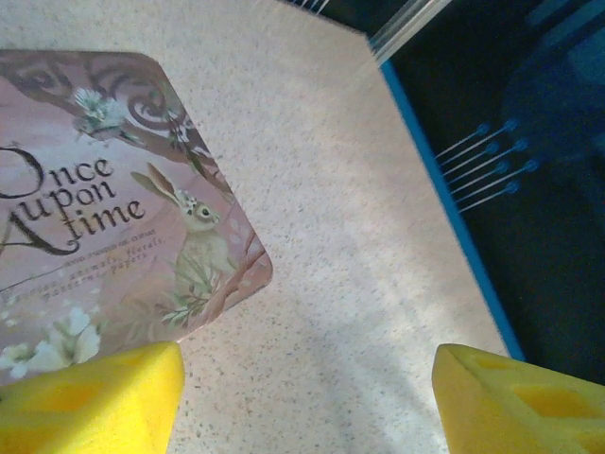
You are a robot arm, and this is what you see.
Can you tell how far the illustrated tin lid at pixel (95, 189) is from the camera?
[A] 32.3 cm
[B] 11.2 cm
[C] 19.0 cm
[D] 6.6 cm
C

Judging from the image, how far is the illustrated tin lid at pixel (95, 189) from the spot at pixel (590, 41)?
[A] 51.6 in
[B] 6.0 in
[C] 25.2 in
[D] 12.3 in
C

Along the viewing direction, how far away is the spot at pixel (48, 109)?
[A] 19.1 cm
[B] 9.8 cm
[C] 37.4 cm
A

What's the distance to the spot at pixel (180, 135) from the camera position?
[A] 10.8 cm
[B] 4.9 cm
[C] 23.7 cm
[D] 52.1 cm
C

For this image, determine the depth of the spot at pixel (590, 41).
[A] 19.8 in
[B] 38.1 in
A

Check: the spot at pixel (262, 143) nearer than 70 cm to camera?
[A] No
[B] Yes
B

